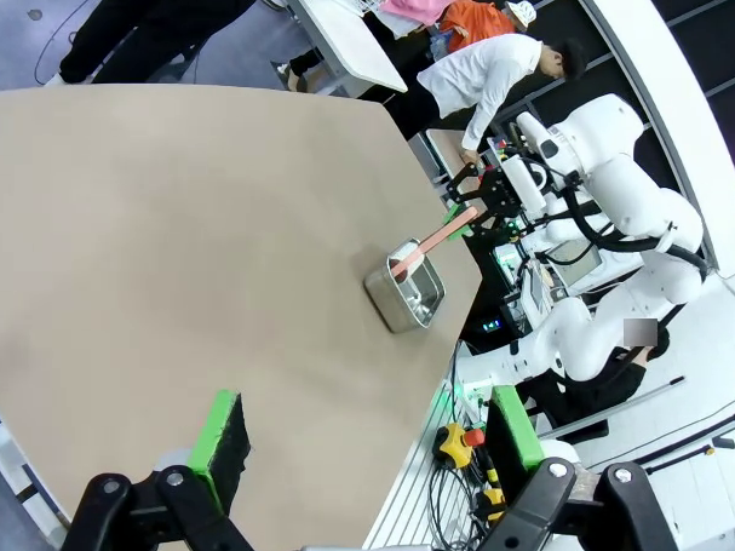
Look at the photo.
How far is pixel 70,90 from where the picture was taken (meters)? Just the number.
0.358
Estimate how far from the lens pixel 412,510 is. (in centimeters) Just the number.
76.7
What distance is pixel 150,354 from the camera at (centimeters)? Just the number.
34.1
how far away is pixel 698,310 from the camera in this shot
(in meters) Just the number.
3.662
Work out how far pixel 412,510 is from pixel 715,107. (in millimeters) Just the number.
4870
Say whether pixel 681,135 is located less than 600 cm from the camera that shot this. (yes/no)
Yes
